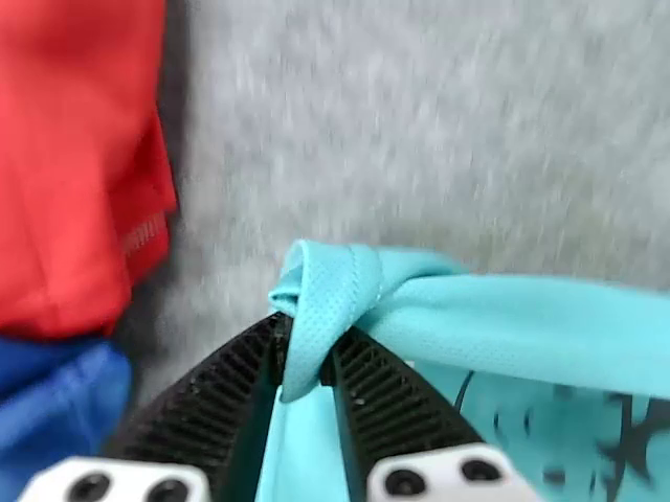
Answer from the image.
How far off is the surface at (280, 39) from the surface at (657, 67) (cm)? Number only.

17.3

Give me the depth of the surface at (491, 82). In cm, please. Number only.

21.3

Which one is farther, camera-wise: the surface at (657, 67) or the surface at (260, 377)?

surface at (657, 67)

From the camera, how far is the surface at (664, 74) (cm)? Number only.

21.6

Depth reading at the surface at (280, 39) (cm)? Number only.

21.3

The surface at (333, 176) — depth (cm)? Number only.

20.9

